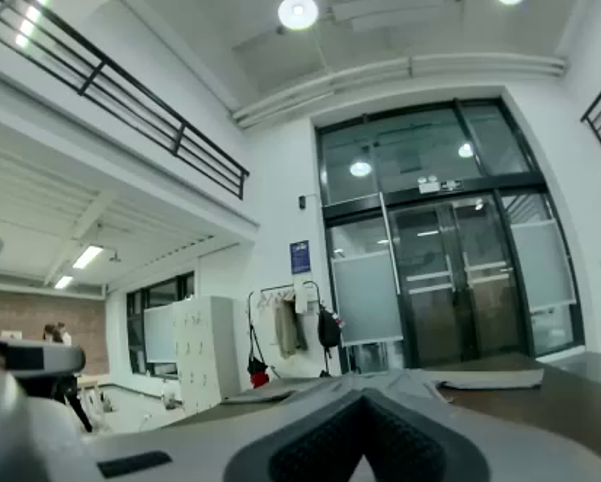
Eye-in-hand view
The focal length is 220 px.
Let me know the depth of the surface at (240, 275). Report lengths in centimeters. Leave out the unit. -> 345.9
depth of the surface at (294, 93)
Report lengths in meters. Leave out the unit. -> 3.699
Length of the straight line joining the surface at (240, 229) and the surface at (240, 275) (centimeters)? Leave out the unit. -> 72.7
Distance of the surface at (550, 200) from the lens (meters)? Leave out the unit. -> 1.895
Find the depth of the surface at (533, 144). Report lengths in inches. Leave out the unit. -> 82.8
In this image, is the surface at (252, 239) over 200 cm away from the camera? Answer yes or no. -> yes
